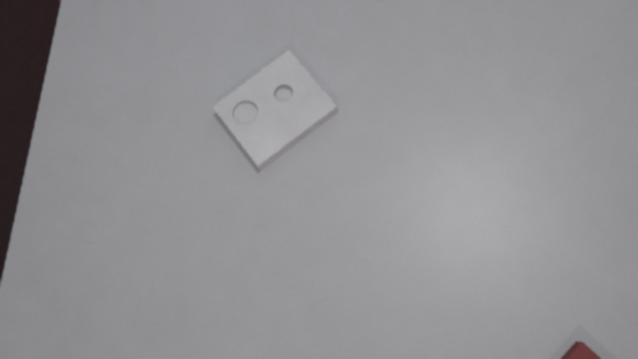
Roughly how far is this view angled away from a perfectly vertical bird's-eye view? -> 16 deg.
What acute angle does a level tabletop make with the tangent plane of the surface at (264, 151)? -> 0 deg.
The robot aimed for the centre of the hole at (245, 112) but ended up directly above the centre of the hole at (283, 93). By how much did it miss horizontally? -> 1 inch.
